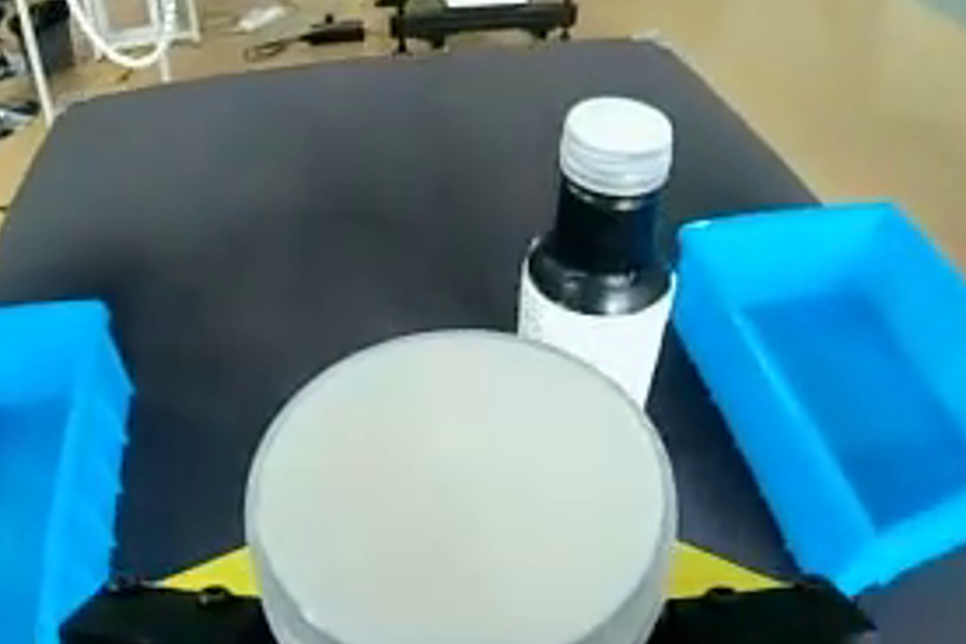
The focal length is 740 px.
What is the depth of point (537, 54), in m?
0.783
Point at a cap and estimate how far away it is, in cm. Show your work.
Location: (617, 148)
Edge pixels: (561, 148), (670, 148)
Apparent size = 670 - 561 = 109 px
Physical size ≈ 3.8 cm
Depth = focal length * physical size / apparent size = 740 * 3.8 / 109 = 25.8 cm
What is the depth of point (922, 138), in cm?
230.5
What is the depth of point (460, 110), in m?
0.683
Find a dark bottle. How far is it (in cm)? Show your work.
Location: (600, 278)
Edge pixels: (552, 230), (667, 259)
Apparent size = sqrt((667 - 552)^2 + (259 - 230)^2) = 119 px
Physical size ≈ 4.8 cm
Depth = focal length * physical size / apparent size = 740 * 4.8 / 119 = 29.8 cm
